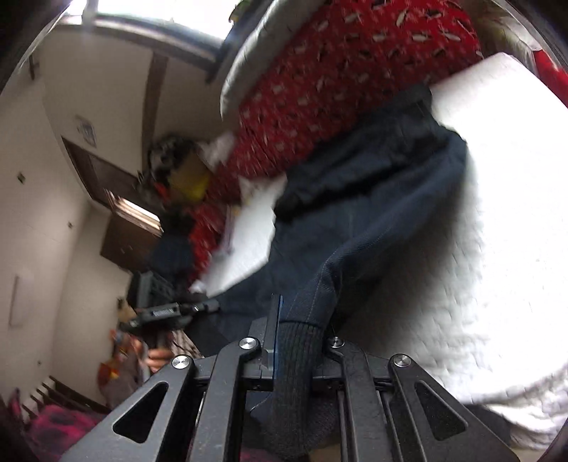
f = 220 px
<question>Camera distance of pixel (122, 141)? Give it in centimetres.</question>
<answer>126.2 cm</answer>
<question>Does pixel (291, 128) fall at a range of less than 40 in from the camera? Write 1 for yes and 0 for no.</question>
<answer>1</answer>
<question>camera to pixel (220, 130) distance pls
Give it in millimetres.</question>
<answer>1052 mm</answer>
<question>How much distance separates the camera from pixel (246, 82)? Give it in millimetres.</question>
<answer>537 mm</answer>
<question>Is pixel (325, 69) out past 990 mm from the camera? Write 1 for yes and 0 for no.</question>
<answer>0</answer>
